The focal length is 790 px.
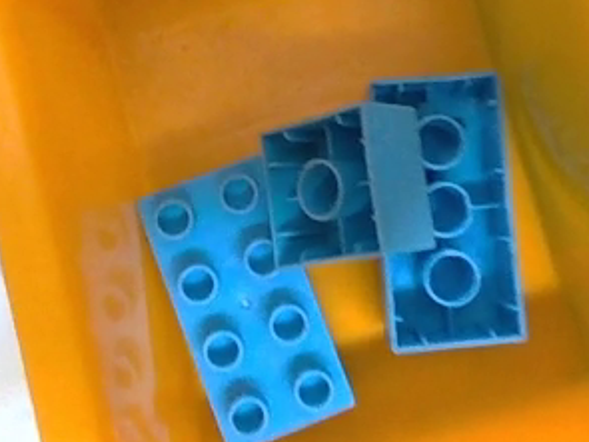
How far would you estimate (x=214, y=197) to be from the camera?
7.46 inches

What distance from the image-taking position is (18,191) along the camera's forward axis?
5.24 inches

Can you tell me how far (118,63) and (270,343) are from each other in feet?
0.274

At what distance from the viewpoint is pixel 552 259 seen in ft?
0.670

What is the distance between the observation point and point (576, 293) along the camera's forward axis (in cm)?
19.5

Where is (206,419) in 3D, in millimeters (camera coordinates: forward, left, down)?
(198, 21, 48)

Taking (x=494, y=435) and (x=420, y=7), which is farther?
(x=420, y=7)

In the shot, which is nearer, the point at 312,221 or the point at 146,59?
the point at 312,221

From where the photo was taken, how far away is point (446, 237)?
0.185 m

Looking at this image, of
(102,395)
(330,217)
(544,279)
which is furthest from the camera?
(544,279)

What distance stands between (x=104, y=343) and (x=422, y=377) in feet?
0.305

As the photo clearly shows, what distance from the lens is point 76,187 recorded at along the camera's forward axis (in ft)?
0.499

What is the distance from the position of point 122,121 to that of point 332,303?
0.071 meters

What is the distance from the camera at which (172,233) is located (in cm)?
18.8

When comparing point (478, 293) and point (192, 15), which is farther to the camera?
point (192, 15)

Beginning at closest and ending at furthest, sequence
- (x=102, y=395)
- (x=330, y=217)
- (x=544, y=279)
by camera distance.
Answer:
(x=102, y=395) → (x=330, y=217) → (x=544, y=279)

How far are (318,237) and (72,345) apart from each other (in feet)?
0.212

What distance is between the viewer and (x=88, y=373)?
5.32 inches

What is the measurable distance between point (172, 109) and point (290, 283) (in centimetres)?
5.7

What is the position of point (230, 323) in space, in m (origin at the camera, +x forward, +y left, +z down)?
(0.189, 0.015, 0.024)

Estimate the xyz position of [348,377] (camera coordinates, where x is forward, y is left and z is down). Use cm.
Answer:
(20.7, -1.4, 4.0)

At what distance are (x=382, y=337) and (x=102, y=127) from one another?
0.288 feet

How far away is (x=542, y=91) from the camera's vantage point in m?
0.175
